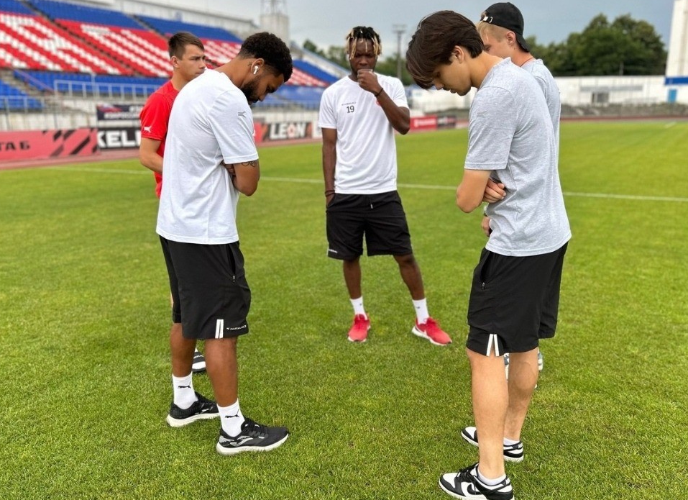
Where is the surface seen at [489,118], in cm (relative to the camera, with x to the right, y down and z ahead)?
(52, -47, 188)

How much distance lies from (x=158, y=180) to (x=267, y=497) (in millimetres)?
2515

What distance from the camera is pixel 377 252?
13.1 feet

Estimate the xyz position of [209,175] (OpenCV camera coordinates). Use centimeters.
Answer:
(-61, -34, 240)

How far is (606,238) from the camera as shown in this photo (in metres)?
6.67

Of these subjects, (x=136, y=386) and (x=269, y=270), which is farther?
(x=269, y=270)

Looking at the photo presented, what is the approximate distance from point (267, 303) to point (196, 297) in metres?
2.21

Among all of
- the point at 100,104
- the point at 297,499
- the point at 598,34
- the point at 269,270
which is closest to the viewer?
the point at 297,499

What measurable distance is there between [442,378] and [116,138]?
1999 centimetres

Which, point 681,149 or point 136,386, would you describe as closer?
point 136,386

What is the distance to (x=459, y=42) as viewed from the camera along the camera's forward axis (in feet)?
6.37

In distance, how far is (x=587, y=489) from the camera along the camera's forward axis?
235 centimetres

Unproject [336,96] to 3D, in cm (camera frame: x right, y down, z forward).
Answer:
(-6, -112, 383)

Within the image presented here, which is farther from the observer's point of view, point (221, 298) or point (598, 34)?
point (598, 34)

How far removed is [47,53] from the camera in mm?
28507

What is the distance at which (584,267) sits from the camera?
5522 mm

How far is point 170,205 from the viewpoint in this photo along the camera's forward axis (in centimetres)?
247

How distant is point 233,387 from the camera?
267cm

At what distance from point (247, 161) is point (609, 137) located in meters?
26.2

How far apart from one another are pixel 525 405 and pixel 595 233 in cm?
519

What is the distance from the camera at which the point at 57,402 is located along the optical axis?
309 cm

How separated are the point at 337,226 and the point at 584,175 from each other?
10415 mm

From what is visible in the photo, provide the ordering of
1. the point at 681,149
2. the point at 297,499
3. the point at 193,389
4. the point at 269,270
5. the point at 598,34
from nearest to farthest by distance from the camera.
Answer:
the point at 297,499 → the point at 193,389 → the point at 269,270 → the point at 681,149 → the point at 598,34
